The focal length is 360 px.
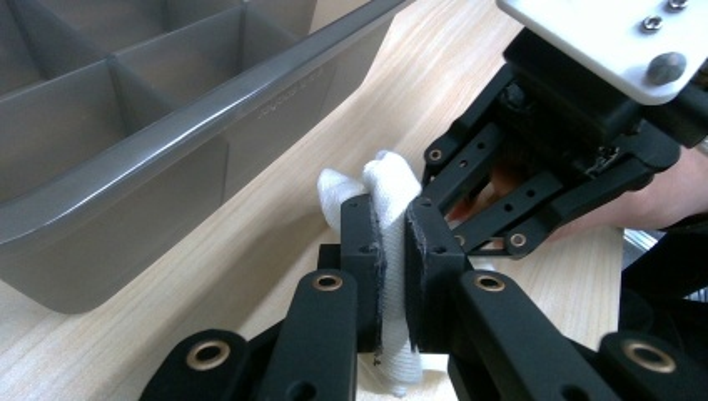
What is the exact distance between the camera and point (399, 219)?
0.317 ft

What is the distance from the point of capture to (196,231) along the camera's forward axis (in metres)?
0.163

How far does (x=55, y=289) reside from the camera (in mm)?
108

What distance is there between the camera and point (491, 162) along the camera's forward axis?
0.162 m

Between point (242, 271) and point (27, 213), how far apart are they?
3.71 inches

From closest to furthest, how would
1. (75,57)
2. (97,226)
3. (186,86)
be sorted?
(97,226) < (75,57) < (186,86)

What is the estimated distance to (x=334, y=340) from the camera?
0.056 m

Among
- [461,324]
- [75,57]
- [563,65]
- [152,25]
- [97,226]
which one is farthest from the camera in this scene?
[152,25]

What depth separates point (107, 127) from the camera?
0.512 ft

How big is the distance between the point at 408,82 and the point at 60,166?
8.72 inches

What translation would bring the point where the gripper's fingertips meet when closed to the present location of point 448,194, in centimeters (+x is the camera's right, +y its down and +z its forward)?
(3.0, -1.0, 4.0)

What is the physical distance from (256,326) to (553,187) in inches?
5.15

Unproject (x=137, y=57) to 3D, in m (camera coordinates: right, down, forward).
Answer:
(-0.089, -0.059, 0.148)

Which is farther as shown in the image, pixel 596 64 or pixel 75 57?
pixel 75 57

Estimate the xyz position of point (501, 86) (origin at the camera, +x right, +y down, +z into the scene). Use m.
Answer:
(0.063, -0.049, 0.154)

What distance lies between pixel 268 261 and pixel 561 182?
128 millimetres

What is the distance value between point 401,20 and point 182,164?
28.4 centimetres

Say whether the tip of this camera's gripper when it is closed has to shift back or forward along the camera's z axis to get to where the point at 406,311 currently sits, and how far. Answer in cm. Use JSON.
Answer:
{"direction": "back", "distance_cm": 2.4}

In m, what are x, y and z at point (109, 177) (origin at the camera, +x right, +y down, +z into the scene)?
(-0.055, -0.005, 0.081)

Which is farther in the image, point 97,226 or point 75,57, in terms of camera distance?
point 75,57

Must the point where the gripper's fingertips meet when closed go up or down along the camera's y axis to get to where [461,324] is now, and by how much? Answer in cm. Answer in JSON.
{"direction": "down", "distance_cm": 1.7}

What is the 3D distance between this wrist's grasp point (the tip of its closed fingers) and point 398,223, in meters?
0.017

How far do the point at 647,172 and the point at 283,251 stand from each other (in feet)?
0.486

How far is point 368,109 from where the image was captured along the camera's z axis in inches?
9.68

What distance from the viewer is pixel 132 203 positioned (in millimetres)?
103

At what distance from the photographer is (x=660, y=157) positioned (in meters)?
0.127

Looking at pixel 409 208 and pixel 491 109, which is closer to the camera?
pixel 409 208
